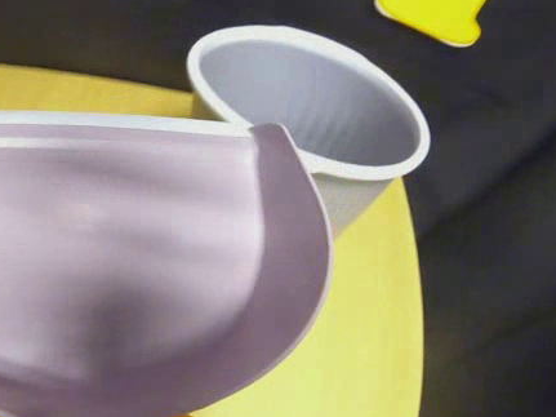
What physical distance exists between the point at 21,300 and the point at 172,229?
0.242 ft

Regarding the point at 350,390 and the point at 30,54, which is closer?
the point at 350,390

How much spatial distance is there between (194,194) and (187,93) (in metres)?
0.569

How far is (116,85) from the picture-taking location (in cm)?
66.5

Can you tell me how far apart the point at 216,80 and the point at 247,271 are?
0.941ft

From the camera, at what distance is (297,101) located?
0.489 metres

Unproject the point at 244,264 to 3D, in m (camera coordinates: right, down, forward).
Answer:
(-0.015, 0.028, 0.185)

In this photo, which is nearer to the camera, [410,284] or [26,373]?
[26,373]

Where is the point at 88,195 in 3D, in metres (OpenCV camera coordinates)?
(-0.081, -0.007, 0.164)

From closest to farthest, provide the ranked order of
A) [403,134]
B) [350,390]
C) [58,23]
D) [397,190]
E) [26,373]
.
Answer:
[26,373] < [403,134] < [350,390] < [58,23] < [397,190]

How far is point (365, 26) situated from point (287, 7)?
0.113m

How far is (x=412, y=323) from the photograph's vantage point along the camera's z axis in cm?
55.4

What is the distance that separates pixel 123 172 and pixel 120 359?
9.2 centimetres

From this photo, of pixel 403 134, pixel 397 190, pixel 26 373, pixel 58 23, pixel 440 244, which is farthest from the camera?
pixel 440 244

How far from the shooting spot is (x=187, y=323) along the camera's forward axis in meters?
0.163

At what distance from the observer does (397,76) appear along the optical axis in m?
0.603

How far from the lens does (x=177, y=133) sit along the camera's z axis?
18.6 cm

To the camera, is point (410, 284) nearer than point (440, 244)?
Yes

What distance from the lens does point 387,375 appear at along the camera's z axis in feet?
1.608

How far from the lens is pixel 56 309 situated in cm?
14.2

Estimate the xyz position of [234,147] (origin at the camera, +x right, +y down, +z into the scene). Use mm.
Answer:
(-20, -33, 200)

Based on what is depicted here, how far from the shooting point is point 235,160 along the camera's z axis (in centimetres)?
20.0

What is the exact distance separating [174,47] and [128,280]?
0.545 m
